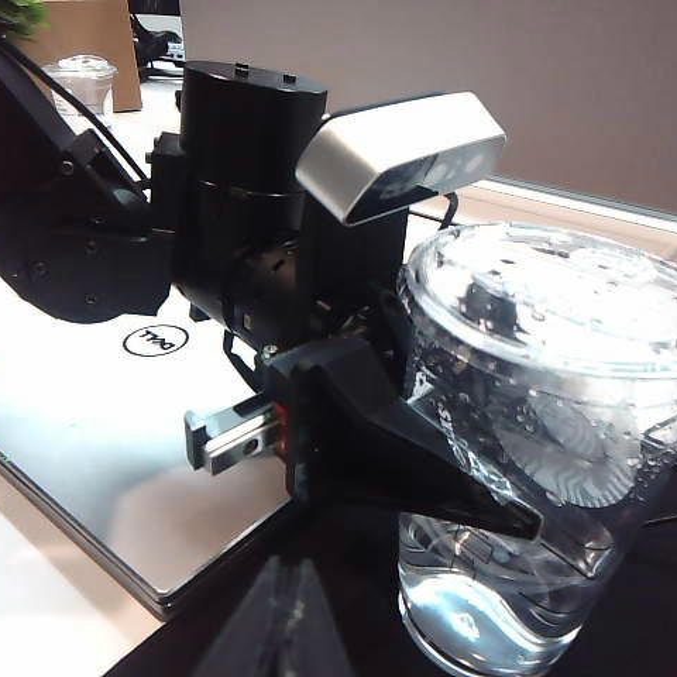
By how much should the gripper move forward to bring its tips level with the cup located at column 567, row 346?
7.4 centimeters
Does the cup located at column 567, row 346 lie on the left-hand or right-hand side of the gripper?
Right
